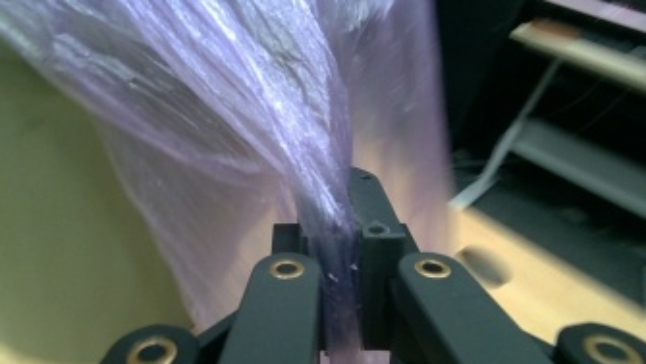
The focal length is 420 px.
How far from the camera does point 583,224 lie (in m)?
1.976

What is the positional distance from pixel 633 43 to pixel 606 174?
1.656ft

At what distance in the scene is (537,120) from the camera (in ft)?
6.022

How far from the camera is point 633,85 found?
125.4 centimetres

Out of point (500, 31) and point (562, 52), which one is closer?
point (562, 52)

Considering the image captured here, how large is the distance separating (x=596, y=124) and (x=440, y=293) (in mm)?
2062

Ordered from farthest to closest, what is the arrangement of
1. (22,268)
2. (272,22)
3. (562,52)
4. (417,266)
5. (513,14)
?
(513,14) > (562,52) > (22,268) > (272,22) > (417,266)

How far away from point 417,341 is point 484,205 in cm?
193.1

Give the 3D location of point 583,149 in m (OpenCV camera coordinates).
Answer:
(1.065, -0.136, 1.773)

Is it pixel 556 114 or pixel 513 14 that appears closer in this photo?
pixel 513 14

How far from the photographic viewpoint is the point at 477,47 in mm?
1634

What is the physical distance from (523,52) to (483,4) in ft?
0.972

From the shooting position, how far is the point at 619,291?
5.317ft

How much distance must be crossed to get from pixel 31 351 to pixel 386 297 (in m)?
0.222

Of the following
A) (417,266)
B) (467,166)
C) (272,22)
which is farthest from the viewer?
(467,166)

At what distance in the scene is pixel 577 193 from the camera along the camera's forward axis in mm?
1965

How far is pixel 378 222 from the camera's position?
0.084m

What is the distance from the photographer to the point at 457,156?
207.6 centimetres

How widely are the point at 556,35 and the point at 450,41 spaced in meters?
0.469

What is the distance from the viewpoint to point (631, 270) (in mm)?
1770

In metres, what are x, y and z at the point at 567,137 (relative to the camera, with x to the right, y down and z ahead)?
(1.012, -0.186, 1.787)

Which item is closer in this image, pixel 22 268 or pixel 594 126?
pixel 22 268

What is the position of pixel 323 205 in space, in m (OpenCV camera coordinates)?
(0.000, 0.005, 0.087)
